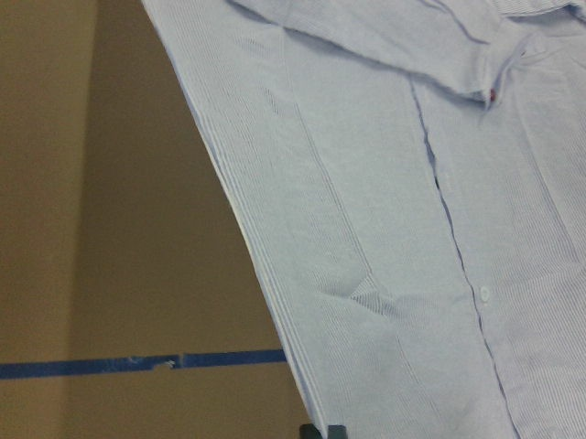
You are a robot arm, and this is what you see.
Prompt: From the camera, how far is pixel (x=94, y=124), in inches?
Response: 12.4 in

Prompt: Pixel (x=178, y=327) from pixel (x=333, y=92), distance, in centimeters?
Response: 23.2 cm

